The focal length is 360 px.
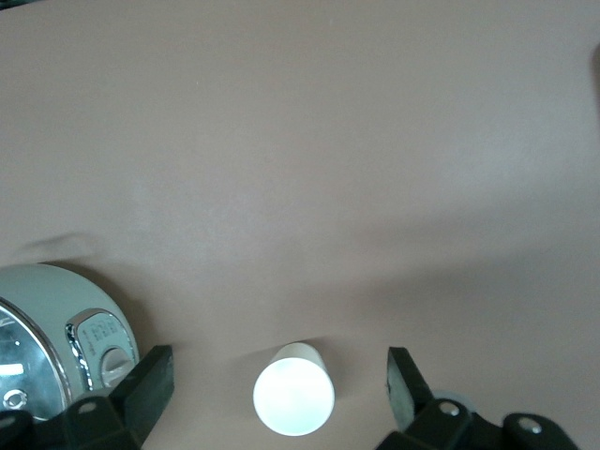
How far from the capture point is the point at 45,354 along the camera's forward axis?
0.301m

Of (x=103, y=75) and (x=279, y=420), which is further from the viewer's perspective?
(x=103, y=75)

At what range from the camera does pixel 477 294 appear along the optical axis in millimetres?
426

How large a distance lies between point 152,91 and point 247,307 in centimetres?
28.7

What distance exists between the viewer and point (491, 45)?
0.427m

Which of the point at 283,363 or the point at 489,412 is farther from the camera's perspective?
the point at 489,412

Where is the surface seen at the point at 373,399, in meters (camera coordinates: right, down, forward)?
(0.084, 0.203, 0.430)

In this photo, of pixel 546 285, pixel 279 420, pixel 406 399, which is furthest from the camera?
pixel 546 285

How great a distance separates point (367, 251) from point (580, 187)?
262 millimetres

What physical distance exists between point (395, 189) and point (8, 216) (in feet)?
1.554

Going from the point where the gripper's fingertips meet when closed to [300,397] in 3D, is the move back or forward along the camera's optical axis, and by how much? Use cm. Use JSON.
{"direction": "forward", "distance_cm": 18.0}

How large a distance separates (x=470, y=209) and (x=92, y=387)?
433 mm

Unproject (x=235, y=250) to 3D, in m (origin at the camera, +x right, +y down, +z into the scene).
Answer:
(-0.081, 0.026, 0.436)

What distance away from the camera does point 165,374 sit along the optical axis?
0.476 ft

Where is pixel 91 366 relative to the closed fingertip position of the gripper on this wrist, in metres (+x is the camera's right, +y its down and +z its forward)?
(-0.183, 0.063, 0.165)

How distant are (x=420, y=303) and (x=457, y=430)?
0.350 meters

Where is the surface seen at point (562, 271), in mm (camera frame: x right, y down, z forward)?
(304, 50, 422)

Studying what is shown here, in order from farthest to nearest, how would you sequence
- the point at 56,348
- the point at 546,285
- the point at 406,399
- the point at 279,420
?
the point at 546,285, the point at 279,420, the point at 56,348, the point at 406,399

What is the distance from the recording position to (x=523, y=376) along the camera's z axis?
42.3 cm

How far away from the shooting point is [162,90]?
1.441 ft

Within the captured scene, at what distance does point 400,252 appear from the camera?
42.9 cm

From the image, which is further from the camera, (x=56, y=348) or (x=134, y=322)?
(x=134, y=322)

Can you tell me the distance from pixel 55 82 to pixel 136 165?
0.145m

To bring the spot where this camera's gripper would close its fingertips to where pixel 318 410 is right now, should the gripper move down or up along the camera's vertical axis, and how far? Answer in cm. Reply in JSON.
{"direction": "down", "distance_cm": 11.0}

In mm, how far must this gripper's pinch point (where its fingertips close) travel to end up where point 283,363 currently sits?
197

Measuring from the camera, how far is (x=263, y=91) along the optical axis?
1.428 ft

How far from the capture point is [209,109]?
1.435 feet
